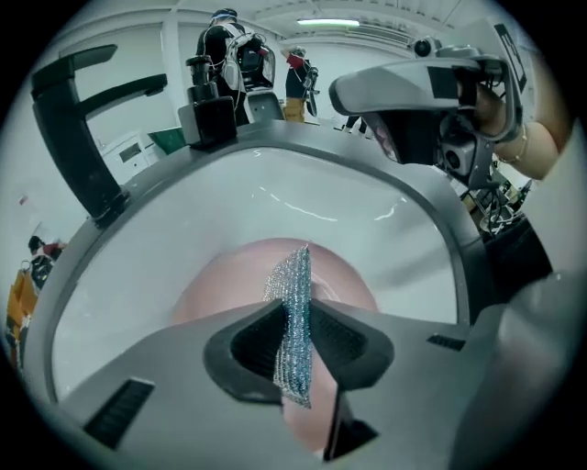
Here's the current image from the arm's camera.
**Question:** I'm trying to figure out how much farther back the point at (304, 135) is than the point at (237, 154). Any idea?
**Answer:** 49 mm

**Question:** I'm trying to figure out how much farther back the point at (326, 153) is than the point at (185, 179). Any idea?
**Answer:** 41 mm

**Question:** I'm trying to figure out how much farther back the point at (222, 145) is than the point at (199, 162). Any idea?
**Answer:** 33 mm

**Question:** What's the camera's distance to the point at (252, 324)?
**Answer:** 73 mm

